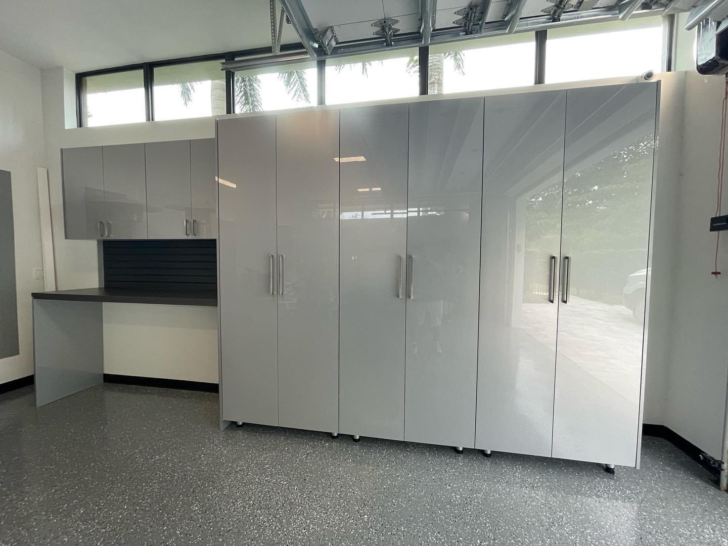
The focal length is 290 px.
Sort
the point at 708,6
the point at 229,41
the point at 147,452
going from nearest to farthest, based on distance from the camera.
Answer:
1. the point at 708,6
2. the point at 147,452
3. the point at 229,41

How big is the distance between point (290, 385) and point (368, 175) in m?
1.73

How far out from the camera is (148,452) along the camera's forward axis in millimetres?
2137

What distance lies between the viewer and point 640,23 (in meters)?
2.27

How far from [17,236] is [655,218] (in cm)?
608

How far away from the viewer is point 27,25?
101 inches

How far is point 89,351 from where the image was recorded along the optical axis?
3242 millimetres

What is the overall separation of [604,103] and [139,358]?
189 inches

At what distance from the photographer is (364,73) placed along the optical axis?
2707 mm

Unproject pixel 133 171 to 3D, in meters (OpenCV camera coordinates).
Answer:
(-2.21, -0.98, 2.77)

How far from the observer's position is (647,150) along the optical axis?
1753 mm

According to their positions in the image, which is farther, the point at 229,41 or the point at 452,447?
the point at 229,41

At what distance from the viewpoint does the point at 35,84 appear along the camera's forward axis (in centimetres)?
321

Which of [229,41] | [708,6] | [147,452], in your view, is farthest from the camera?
[229,41]

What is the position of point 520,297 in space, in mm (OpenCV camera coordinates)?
(1051, 161, 1933)

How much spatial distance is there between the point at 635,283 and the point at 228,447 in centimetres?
305

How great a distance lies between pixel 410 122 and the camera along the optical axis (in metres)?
2.01

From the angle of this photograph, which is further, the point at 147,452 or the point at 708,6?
the point at 147,452

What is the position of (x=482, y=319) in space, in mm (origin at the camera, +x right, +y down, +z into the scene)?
(816, 318, 1980)

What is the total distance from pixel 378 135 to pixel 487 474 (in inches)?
96.7

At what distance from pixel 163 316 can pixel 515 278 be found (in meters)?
3.52

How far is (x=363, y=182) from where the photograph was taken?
2078 millimetres

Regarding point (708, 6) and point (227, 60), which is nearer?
point (708, 6)
